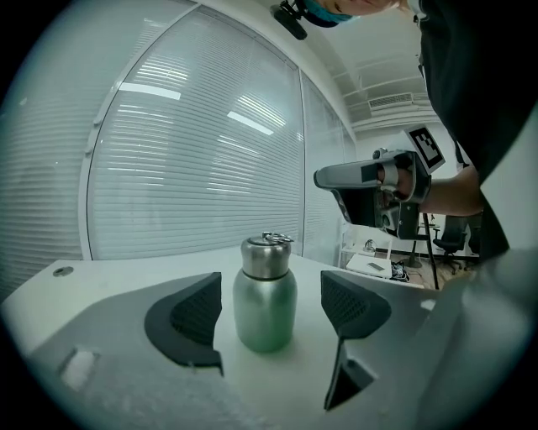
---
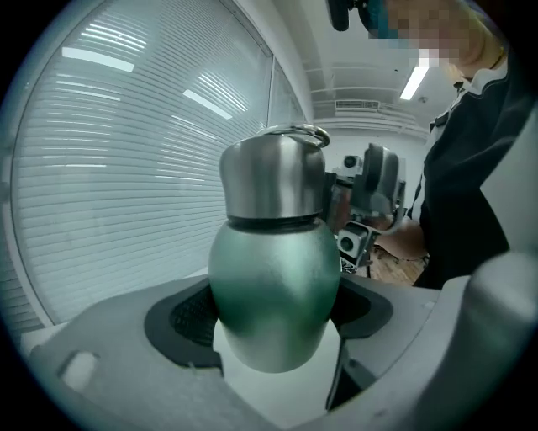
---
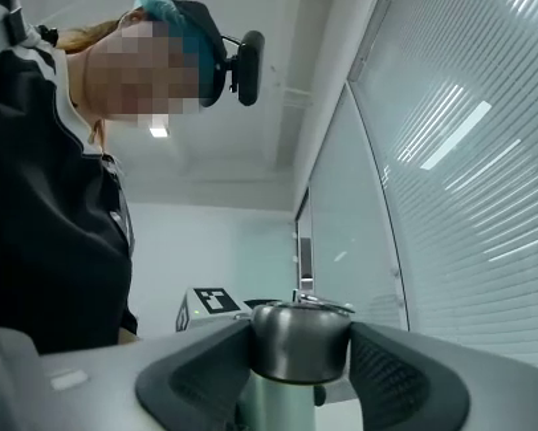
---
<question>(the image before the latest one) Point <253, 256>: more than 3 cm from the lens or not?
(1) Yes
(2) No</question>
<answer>(1)</answer>
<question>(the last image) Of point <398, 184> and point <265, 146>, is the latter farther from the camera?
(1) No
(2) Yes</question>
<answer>(2)</answer>
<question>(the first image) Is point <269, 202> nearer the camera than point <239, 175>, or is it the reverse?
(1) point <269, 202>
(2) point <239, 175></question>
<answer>(2)</answer>
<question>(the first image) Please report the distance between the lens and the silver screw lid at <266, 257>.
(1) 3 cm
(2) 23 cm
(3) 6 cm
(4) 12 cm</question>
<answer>(4)</answer>
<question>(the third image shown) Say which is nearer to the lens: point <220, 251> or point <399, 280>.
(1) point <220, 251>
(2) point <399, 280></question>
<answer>(2)</answer>
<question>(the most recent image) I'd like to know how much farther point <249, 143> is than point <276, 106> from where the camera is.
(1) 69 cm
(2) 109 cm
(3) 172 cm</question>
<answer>(1)</answer>
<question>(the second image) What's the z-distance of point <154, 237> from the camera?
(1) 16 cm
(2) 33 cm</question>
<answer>(2)</answer>
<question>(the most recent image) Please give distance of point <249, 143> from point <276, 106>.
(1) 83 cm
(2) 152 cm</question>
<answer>(1)</answer>
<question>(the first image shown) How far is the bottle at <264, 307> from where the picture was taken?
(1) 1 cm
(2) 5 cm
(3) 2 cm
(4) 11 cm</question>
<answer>(4)</answer>
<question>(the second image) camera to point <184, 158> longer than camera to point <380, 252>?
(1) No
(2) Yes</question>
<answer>(1)</answer>
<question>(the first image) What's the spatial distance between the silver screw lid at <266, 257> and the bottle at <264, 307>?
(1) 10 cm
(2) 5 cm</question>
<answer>(2)</answer>
